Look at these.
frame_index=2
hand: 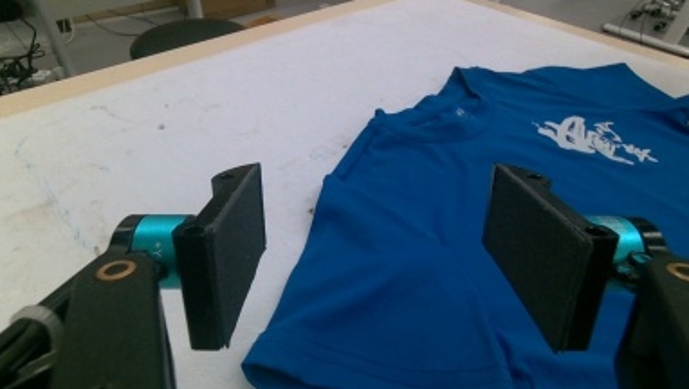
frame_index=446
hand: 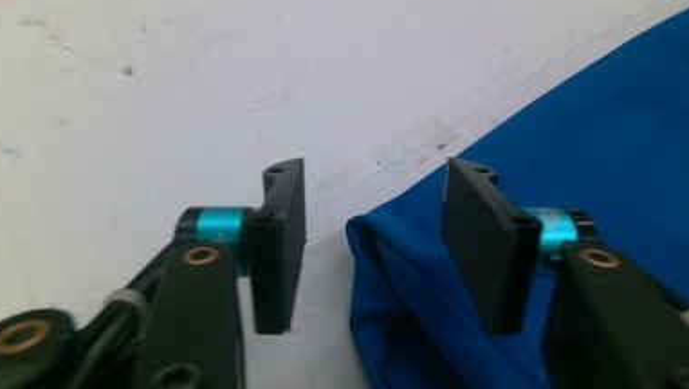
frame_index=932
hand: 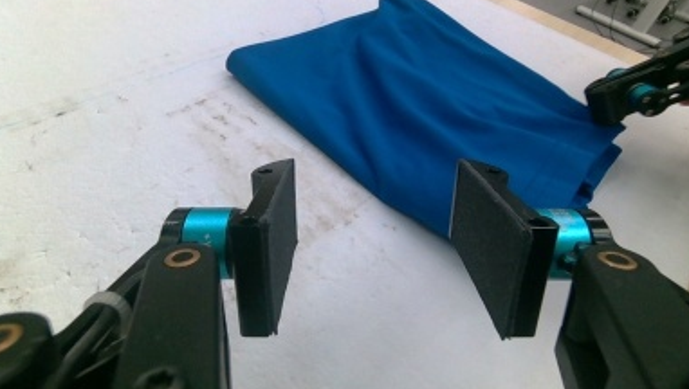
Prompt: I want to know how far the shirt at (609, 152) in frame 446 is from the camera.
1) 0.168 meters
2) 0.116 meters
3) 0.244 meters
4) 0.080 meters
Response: 1

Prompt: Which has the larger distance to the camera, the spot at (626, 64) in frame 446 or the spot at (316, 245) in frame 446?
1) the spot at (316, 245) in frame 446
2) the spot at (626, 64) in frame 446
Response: 2

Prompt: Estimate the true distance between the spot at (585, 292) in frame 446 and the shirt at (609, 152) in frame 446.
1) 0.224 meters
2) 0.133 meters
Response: 2

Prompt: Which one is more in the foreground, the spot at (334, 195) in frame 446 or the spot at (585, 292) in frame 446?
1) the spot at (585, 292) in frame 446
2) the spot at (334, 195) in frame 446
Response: 1

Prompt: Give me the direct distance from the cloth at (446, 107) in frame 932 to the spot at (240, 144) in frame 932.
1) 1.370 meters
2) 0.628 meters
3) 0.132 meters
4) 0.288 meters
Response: 3

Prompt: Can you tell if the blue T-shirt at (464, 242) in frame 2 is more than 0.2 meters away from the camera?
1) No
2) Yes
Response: 2

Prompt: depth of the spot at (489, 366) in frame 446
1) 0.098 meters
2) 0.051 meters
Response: 1

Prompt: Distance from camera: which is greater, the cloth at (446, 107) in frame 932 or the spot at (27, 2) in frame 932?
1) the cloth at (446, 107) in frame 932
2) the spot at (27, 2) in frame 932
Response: 2

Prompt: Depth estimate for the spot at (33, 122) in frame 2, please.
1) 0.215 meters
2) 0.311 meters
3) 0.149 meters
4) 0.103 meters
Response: 2

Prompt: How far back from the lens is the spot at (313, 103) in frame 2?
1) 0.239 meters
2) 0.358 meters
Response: 2

